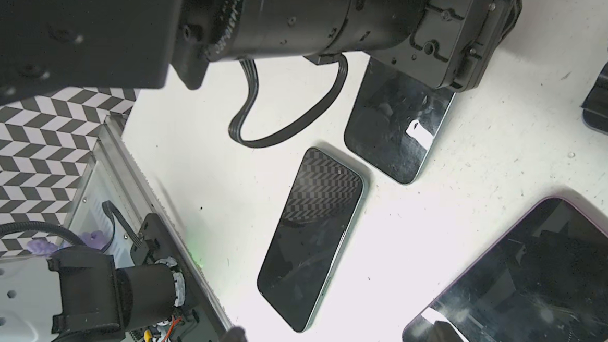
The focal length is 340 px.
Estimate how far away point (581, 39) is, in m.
0.22
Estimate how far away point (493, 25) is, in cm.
17.2
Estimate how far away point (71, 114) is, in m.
0.54
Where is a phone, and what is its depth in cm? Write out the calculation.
Pixel: (327, 191)
Endpoints: (278, 313), (338, 162)
Size in the image = √((338 - 278)² + (313 - 162)²) = 162 px
True size ≈ 14.5 cm
Distance = focal length · true size / size in the image = 340 · 14.5 / 162 = 30.4 cm
